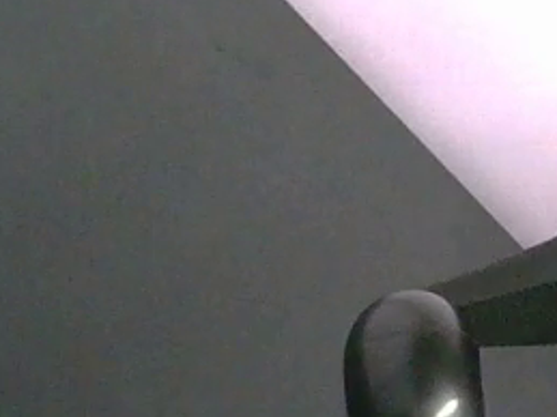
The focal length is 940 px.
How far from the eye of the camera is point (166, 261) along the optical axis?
0.520 meters

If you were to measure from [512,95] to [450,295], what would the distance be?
57.2cm

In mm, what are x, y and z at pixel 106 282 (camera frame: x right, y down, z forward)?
(-85, 38, 490)

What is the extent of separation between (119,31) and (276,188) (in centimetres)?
14.9

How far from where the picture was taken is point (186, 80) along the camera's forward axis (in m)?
0.639

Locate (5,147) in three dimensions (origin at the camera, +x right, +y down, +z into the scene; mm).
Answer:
(-142, -33, 515)

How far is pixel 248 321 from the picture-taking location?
0.522 m

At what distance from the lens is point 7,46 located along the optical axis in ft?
1.868

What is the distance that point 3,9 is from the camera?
589 millimetres

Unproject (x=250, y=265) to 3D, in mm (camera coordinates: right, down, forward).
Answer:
(-15, 33, 553)

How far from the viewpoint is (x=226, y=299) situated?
0.524 meters

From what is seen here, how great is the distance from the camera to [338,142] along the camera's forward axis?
685mm

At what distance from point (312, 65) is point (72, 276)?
1.058ft

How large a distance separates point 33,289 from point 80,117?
13.3cm

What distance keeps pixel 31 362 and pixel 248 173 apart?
0.703ft

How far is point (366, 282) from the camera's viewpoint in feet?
1.960

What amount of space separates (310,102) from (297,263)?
17.1 centimetres

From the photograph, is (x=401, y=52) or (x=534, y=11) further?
(x=401, y=52)

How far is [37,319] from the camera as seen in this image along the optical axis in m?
0.454
